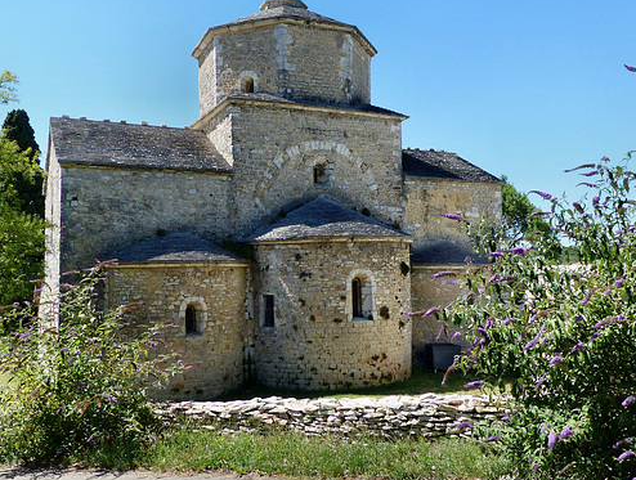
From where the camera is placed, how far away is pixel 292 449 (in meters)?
7.20

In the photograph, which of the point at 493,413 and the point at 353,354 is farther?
the point at 353,354

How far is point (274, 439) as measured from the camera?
25.3 ft

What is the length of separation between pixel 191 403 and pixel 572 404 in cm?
562

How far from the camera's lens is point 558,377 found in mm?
5765

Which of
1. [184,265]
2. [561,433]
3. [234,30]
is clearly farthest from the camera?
[234,30]

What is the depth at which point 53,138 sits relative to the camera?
13.9m

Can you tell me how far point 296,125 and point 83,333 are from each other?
8.53 m

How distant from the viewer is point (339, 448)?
7187 mm

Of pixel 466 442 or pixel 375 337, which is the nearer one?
pixel 466 442

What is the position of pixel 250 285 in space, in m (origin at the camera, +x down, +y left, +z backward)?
(1.10, 1.66, -13.86)

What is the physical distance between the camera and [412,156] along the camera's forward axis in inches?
718

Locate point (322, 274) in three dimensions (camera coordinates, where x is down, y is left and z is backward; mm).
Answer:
(803, -108, -13082)

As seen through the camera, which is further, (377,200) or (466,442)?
(377,200)

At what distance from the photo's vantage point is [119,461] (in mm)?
7251

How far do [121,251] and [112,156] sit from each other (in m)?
2.37

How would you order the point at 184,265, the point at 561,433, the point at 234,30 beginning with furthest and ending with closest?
the point at 234,30 → the point at 184,265 → the point at 561,433

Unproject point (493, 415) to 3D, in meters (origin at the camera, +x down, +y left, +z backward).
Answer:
(2.26, -2.28, -7.33)

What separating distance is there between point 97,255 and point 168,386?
3476 mm

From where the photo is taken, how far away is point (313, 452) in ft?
23.1

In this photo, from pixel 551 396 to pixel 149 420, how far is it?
5.53 meters

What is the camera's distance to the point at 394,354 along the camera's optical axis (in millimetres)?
13556

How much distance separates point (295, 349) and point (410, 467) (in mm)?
6920
